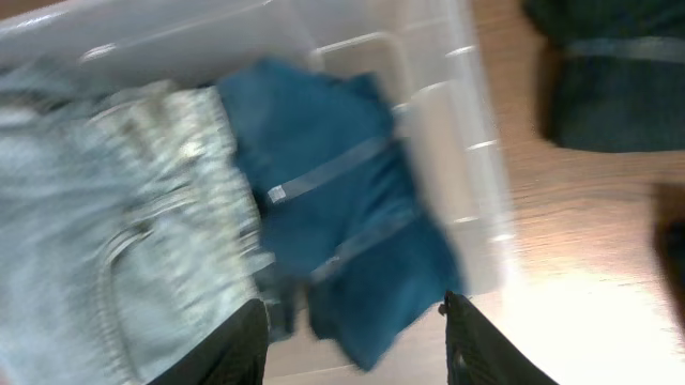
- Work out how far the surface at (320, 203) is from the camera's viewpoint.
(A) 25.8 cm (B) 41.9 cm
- (A) 25.8 cm
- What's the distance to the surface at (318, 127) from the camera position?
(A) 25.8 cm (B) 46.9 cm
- (A) 25.8 cm
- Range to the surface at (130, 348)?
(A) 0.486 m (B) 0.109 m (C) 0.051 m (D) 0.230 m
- (D) 0.230 m
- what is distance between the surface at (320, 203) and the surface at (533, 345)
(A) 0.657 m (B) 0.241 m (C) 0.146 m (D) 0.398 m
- (B) 0.241 m
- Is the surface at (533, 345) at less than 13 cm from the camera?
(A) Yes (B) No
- (B) No
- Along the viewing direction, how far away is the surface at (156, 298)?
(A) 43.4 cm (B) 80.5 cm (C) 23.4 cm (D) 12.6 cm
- (C) 23.4 cm
